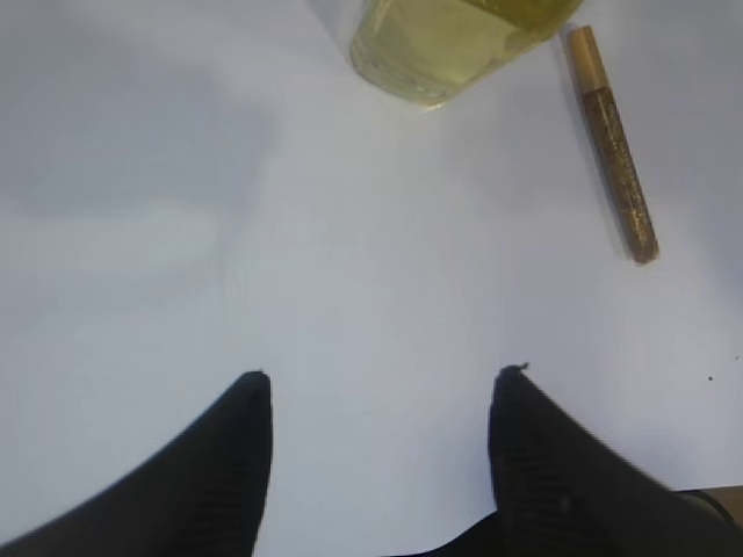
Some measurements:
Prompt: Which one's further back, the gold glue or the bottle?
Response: The gold glue.

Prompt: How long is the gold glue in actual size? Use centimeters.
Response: 13.0 cm.

